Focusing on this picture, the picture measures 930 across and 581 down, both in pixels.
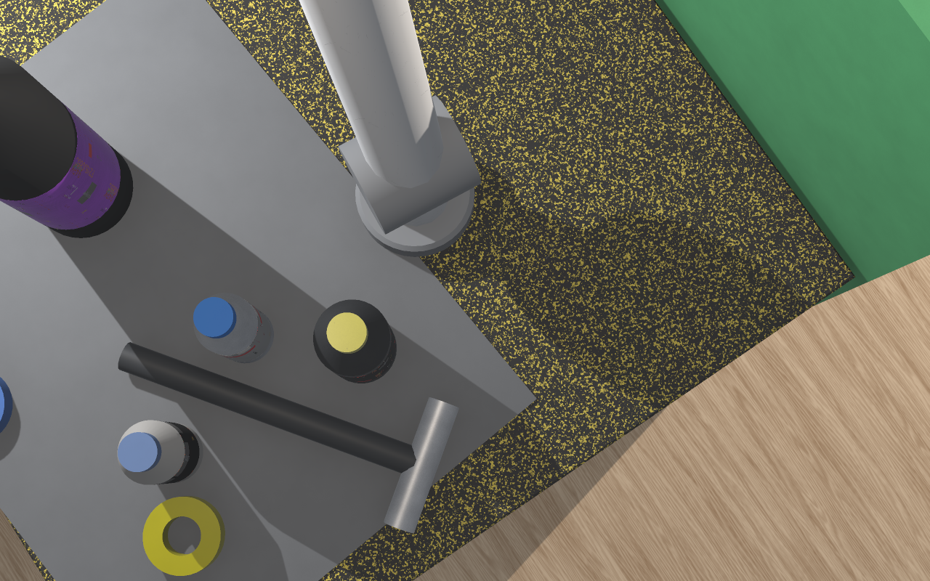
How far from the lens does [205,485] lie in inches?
40.67

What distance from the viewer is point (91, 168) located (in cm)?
95.2

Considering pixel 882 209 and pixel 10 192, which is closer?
pixel 10 192

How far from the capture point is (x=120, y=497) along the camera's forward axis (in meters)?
1.03

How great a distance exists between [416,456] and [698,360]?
25.5 cm

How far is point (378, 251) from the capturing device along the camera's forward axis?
106.0cm

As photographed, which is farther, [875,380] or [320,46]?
[875,380]

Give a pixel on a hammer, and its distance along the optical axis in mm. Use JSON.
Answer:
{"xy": [314, 425], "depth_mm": 1014}

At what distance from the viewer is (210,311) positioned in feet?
3.00

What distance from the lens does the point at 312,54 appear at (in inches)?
42.77

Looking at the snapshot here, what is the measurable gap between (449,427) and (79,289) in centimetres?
34.1

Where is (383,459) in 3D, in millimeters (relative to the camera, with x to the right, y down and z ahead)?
(-68, 140, 1013)

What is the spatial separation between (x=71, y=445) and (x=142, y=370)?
0.09m

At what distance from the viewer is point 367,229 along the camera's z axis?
1.05 meters

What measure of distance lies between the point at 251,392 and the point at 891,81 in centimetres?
55.4

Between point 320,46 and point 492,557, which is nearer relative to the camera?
point 320,46

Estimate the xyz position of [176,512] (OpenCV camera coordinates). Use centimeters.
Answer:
(-23.8, 18.3, 101.1)

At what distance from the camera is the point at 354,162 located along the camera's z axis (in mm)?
903
